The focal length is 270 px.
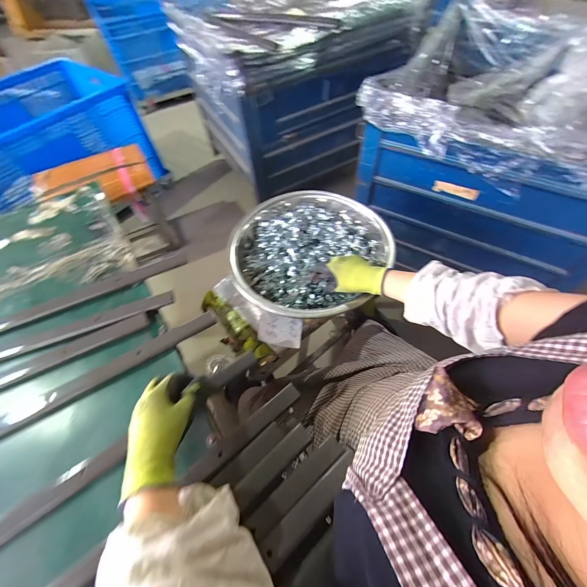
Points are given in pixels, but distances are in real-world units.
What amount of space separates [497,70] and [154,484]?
6.194 feet

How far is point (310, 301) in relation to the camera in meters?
0.62

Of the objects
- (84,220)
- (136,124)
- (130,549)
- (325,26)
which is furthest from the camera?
(136,124)

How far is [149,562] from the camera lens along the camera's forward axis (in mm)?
233

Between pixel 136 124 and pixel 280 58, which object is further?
pixel 136 124

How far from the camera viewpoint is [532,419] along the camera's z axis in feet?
0.66

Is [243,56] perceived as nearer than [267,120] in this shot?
Yes

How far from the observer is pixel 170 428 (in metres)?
0.33

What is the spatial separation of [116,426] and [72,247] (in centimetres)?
44.4

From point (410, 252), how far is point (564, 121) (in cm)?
67.3

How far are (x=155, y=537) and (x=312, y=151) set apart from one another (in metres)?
1.63

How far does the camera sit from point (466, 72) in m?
1.31

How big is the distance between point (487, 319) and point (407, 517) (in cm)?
30.3

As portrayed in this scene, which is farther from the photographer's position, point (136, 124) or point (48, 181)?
point (136, 124)

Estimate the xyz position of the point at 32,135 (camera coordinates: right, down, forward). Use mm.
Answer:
(-1287, -776, 1309)

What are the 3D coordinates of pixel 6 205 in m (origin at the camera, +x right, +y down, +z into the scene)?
(-1.365, -0.417, 1.265)

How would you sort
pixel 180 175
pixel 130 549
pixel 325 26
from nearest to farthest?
pixel 130 549, pixel 325 26, pixel 180 175

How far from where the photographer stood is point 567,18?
1.21 m

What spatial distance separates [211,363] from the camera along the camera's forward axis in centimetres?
110.8

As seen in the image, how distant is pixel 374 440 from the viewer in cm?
24.6

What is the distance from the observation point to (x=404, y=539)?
0.17 metres

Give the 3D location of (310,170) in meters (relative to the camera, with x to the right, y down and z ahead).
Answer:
(0.103, -0.738, 1.600)

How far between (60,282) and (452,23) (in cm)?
189.0
